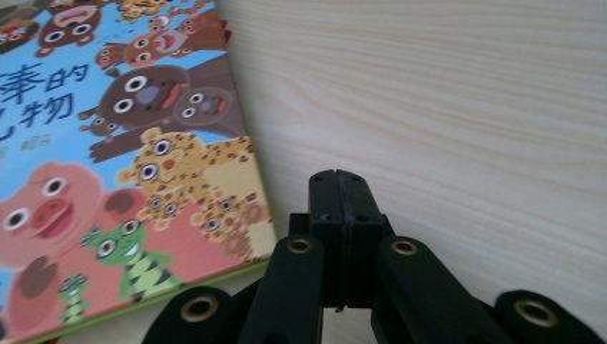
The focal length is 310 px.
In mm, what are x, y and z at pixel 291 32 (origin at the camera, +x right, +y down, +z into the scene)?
(-8, -100, 222)

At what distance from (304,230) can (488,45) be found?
17.9 centimetres

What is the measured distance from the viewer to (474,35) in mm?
194

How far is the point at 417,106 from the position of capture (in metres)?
0.173

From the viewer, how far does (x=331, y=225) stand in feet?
0.247

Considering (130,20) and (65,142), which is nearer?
(65,142)

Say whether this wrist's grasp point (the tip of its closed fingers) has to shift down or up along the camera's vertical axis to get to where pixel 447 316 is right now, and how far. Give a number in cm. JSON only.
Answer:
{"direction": "down", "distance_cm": 1.7}

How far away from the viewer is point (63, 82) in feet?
0.587

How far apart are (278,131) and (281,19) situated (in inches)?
4.13

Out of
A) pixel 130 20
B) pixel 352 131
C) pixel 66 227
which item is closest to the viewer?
pixel 66 227

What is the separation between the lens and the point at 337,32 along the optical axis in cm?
21.5

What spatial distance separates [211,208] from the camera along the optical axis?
124mm

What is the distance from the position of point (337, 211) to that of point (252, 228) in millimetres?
48

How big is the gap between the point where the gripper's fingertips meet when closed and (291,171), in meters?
0.055

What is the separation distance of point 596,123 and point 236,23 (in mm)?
231

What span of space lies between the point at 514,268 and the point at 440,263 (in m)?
0.085

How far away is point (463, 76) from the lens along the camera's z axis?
0.587 ft

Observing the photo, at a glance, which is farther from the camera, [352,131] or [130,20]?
[130,20]

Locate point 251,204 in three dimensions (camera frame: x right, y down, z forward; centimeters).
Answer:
(-2.1, 1.3, 12.3)

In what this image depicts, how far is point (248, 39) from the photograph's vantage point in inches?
8.88

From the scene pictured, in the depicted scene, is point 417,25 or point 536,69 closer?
point 536,69

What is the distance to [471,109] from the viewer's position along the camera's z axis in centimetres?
16.7

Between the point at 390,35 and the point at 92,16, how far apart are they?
8.07 inches

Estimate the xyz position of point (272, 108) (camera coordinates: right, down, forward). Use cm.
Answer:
(-1.8, -3.8, 18.9)

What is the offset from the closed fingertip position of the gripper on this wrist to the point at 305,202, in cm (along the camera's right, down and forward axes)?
(-0.8, 0.9, 4.2)

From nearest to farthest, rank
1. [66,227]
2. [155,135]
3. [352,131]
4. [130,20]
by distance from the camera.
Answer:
[66,227]
[155,135]
[352,131]
[130,20]

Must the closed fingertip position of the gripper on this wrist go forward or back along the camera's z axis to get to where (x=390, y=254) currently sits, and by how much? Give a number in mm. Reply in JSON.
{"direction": "back", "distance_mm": 45}
